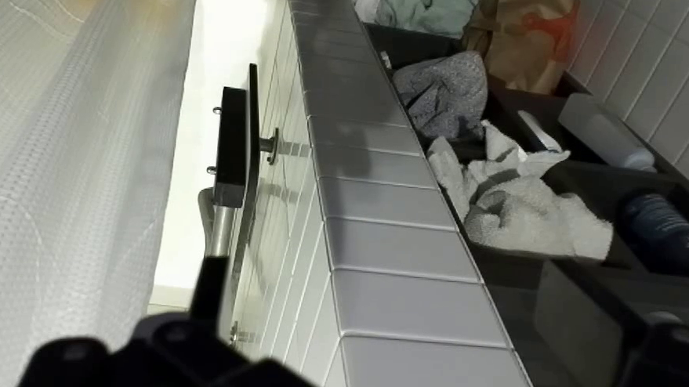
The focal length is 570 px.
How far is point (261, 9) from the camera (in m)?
1.276
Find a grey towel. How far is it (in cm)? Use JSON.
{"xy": [441, 87], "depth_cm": 93.9}
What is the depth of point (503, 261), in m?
0.599
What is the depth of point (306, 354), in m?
0.508
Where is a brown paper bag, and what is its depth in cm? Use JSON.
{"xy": [518, 30], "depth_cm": 105.5}
